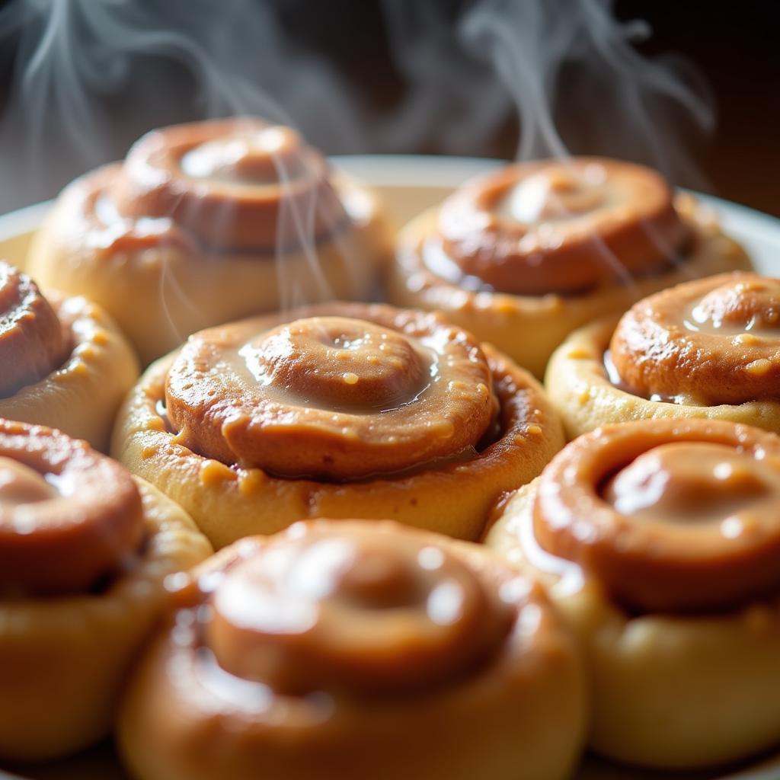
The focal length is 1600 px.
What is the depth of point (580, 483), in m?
0.29
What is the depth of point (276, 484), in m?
0.32
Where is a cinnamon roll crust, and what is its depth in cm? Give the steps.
Pixel: (375, 491)
Edges: (123, 460), (556, 426)
Size in the image = √((556 - 123)² + (460 - 426)²) = 434 px
Actual size ≈ 8.8 cm
Depth = focal length · actual size / size in the image = 1600 · 8.8 / 434 = 32.4 cm
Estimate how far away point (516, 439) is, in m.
0.34
